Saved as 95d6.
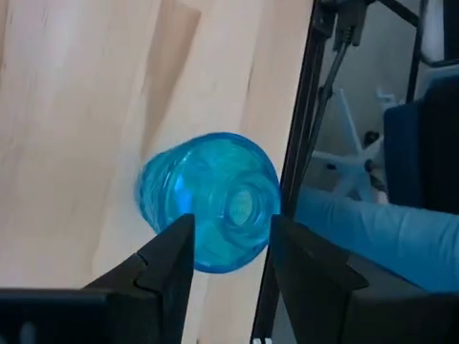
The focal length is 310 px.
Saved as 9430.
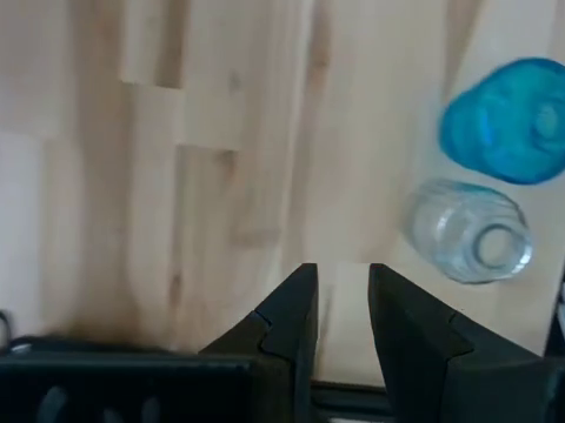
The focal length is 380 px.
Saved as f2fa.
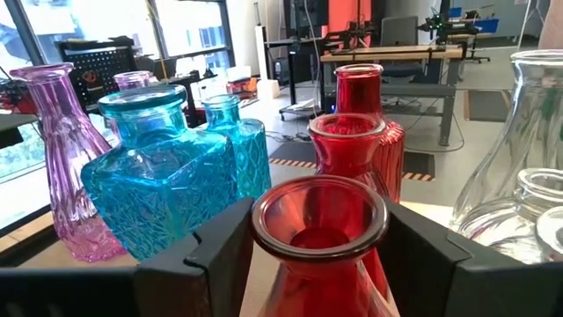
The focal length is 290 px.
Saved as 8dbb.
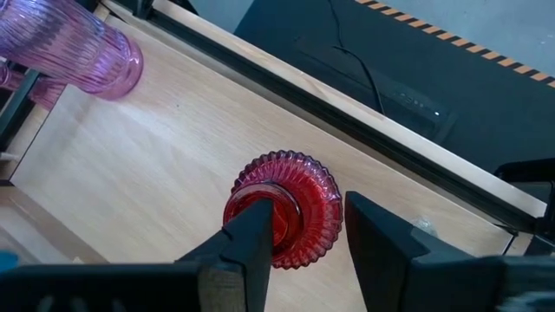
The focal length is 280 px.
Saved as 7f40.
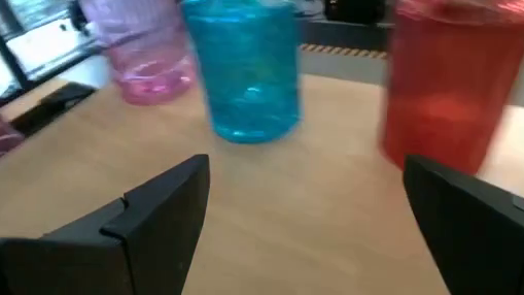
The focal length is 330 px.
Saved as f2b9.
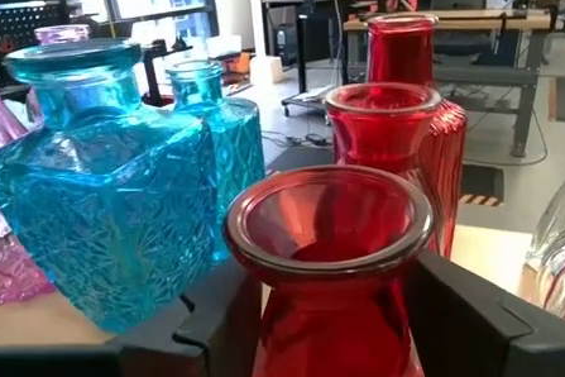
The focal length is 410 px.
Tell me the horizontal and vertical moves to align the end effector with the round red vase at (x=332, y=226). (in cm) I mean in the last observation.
0.1 centimeters left, 1.1 centimeters up

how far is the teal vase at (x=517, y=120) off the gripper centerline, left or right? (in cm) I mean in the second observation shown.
10.0 centimeters right

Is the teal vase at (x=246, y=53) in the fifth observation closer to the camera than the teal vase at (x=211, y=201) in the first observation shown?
no

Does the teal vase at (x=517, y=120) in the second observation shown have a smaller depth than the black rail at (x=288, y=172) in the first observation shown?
yes

